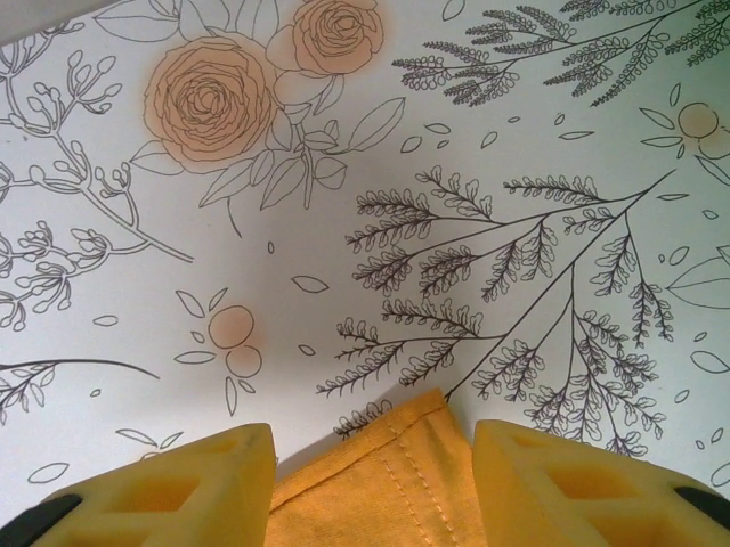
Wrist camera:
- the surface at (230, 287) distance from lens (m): 0.122
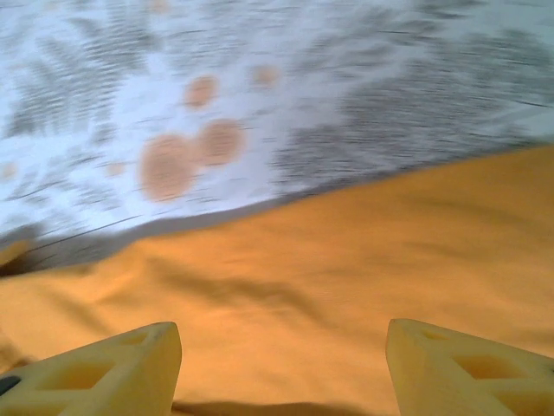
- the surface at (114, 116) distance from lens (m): 0.246
